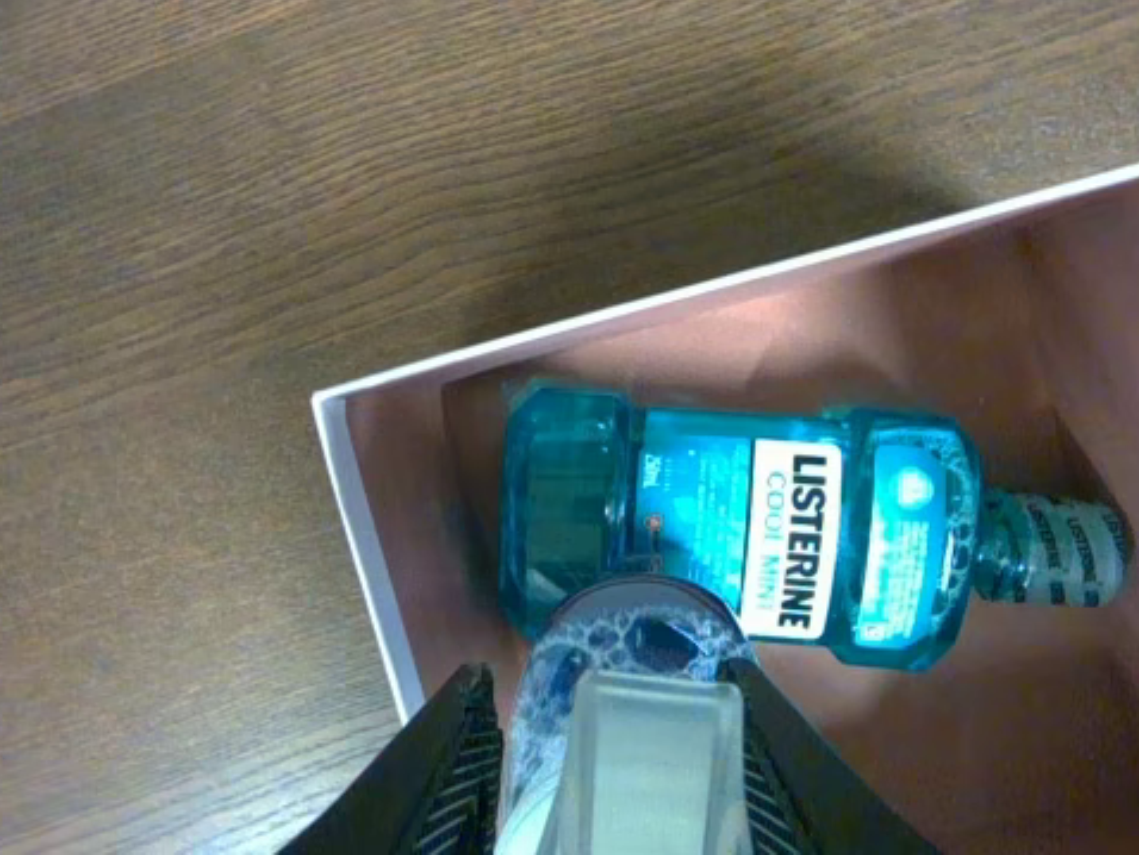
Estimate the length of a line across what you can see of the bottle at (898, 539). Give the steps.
True size ~ 17.5 cm
Edge pixels: (505, 505), (1124, 560)
Apparent size = sqrt((1124 - 505)**2 + (560 - 505)**2) = 621 px
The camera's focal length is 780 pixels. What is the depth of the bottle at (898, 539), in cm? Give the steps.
Depth = focal length * true size / apparent size = 780 * 17.5 / 621 = 22.0 cm
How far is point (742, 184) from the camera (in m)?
0.25
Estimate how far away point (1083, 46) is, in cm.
23.6
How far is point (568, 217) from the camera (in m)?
0.25
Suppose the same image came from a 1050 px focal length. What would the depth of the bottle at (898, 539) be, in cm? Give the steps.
Depth = focal length * true size / apparent size = 1050 * 17.5 / 621 = 29.6 cm
